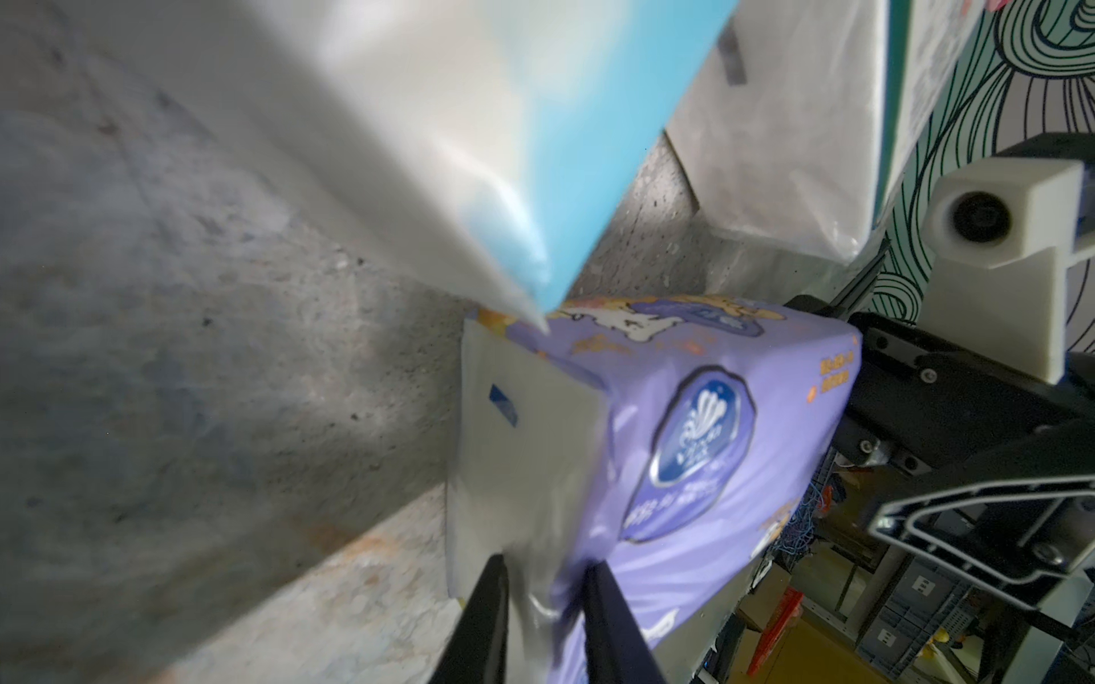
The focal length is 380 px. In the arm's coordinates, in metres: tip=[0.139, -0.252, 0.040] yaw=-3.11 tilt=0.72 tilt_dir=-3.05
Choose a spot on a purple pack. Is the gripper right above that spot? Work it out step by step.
Purple pack: at (648, 423)
Spot straight below the gripper: (466, 485)
Gap right in the image ≈ 0.016 m
Gap up in the image ≈ 0.041 m
Image right, in the arm's axes = (cos(yaw), sin(yaw)) = (cos(-3.11), sin(-3.11)) = (-1.000, -0.032)
Image up, in the arm's axes = (-sin(yaw), cos(yaw)) = (0.032, -1.000)
Move = gap right × image right + gap up × image up = 0.016 × (-1.000, -0.032) + 0.041 × (0.032, -1.000) = (-0.015, -0.042) m
Target = tip + move = (0.139, -0.252) + (-0.015, -0.042) = (0.124, -0.294) m
Distance to move = √((-0.015)² + (-0.042)²) = 0.045 m
Lined up (within 0.02 m)? 0.045 ≥ 0.02, so no
